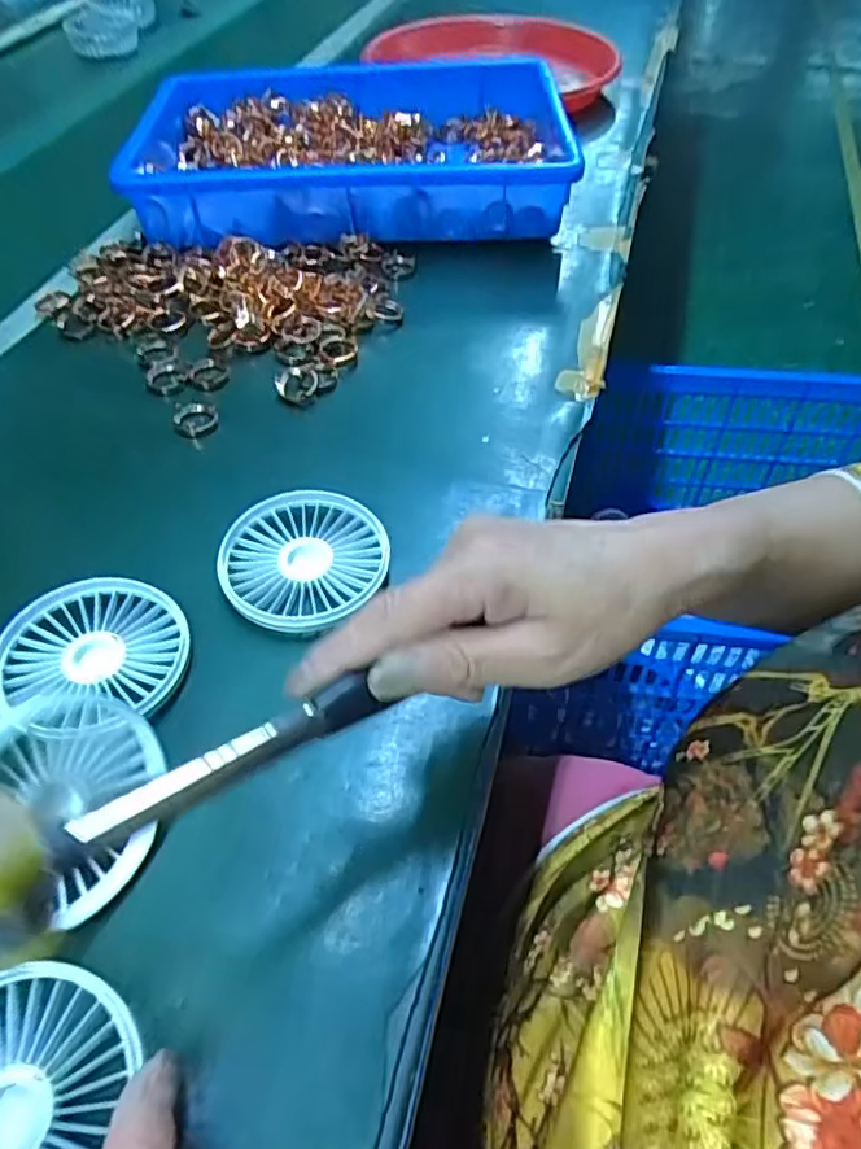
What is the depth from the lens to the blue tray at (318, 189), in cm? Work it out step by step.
Edges: (109, 175), (583, 154)
Real size parallel to the image plane ≈ 42.0 cm
Size in the image = √((583 − 109)² + (175 − 154)²) = 474 px
Focal length ≈ 730 px
Depth = focal length × real size / size in the image = 730 × 42.0 / 474 = 64.7 cm
